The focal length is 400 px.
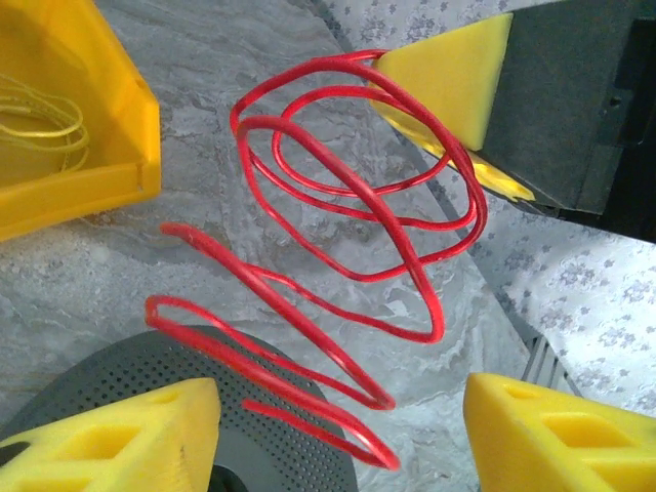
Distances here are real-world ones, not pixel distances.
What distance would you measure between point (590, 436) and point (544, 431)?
0.014 meters

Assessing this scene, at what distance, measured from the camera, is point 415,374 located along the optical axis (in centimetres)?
43.4

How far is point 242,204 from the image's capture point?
377mm

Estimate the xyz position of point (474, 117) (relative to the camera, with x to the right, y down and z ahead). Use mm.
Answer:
(38, -35, 108)

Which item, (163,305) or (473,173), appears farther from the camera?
(163,305)

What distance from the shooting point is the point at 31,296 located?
240 millimetres

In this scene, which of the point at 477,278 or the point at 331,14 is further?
the point at 331,14

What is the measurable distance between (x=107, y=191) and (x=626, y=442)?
282 mm

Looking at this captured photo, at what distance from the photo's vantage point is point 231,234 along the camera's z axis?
35.4cm

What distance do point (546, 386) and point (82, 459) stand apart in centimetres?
69.4

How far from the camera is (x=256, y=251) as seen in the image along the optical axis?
0.364 m

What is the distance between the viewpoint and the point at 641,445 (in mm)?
60

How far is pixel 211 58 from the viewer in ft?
1.423

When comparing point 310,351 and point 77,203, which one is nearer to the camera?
point 77,203

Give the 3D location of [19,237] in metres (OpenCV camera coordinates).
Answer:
(-0.196, -0.006, 0.248)

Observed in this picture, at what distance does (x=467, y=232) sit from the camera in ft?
2.253

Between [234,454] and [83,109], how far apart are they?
10.28 inches

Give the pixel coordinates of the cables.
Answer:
(395, 237)
